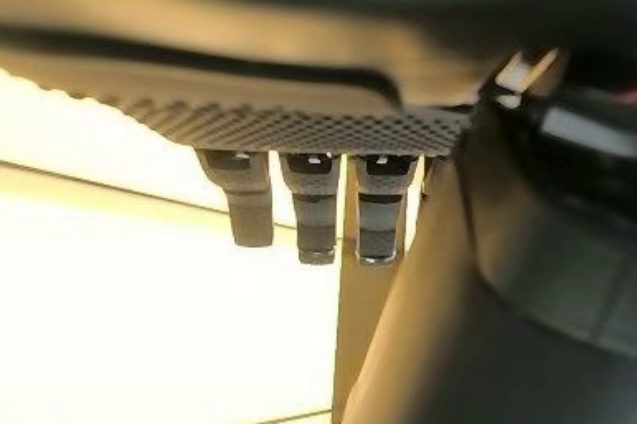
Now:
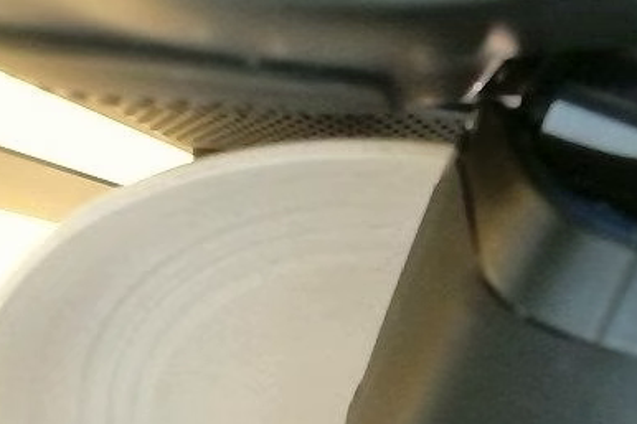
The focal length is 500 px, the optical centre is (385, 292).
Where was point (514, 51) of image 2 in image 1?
on the gripper
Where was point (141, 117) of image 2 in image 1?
on the gripper
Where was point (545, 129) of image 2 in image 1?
on the gripper
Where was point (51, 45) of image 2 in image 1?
on the gripper
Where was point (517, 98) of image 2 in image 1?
on the gripper
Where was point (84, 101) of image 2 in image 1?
on the gripper
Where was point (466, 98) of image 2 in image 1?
on the gripper
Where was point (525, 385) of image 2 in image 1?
on the gripper
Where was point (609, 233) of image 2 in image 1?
on the gripper
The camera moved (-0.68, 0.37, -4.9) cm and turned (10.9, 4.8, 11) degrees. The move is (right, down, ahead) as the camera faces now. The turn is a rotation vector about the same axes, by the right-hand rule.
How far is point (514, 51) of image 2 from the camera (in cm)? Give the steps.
Match in image 1: it moves with the camera, so can't triangulate
Estimated depth ≈ 5.2 cm
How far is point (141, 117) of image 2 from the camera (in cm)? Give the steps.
Match in image 1: it moves with the camera, so can't triangulate
Estimated depth ≈ 7.2 cm
